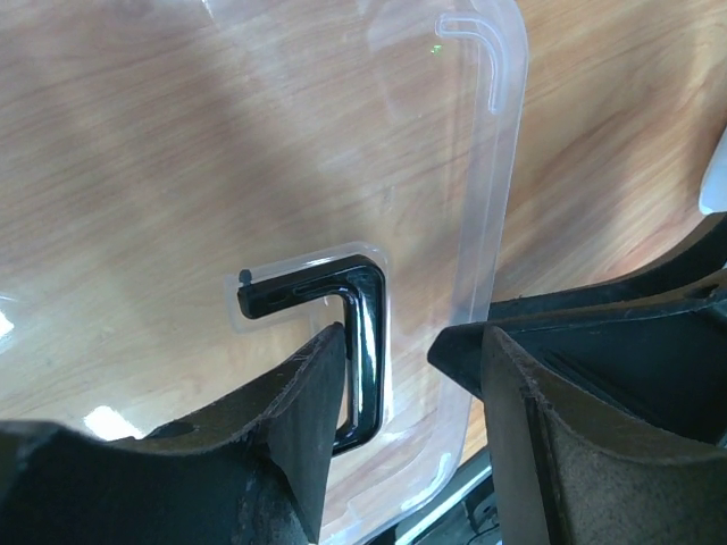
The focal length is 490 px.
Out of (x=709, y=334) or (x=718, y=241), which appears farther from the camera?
(x=718, y=241)

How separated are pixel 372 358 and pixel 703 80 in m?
0.21

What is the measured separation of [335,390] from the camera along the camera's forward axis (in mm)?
129

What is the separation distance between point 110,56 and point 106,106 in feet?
0.03

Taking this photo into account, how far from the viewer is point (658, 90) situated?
0.20 metres

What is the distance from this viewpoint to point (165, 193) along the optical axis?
0.408 feet

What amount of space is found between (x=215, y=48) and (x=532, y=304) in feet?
0.47

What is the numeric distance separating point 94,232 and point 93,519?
0.313 ft

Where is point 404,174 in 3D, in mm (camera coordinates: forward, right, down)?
(157, 14, -31)

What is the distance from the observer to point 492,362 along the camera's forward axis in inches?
4.82

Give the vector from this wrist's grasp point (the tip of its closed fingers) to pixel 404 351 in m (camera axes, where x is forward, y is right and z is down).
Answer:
(0.052, 0.003, 0.013)

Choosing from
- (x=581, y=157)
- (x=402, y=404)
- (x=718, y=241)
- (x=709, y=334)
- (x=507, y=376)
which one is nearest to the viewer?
(x=507, y=376)

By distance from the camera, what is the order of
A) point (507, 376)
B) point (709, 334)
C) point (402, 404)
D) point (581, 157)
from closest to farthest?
point (507, 376)
point (709, 334)
point (581, 157)
point (402, 404)

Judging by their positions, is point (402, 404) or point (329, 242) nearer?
point (329, 242)

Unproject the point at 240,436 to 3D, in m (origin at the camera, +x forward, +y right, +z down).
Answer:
(0.070, -0.017, 0.023)

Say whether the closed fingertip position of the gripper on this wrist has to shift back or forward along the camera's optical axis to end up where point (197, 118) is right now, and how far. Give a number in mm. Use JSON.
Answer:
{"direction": "back", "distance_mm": 29}

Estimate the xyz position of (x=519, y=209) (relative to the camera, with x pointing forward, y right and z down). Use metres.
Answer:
(0.194, 0.064, -0.026)

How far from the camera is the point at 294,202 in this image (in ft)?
0.47

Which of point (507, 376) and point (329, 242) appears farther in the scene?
point (329, 242)

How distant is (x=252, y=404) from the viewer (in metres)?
0.09

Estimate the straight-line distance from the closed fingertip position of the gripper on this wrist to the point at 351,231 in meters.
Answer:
0.04

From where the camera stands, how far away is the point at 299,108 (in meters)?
0.13

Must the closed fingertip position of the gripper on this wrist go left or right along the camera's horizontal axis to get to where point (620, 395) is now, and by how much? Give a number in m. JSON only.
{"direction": "right", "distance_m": 0.060}

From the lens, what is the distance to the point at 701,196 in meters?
0.26

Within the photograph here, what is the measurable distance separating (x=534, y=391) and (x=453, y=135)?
9.7cm

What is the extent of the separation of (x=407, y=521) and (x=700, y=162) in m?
0.26

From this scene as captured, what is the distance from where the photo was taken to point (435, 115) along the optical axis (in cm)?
15.2
